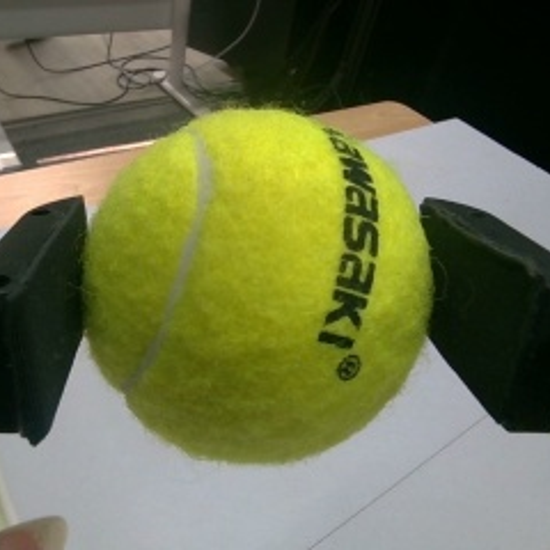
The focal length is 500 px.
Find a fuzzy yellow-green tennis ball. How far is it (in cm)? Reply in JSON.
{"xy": [257, 280], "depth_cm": 6.5}
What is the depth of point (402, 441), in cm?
30.2
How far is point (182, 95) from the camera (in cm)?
206.3
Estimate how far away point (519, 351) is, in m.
0.077
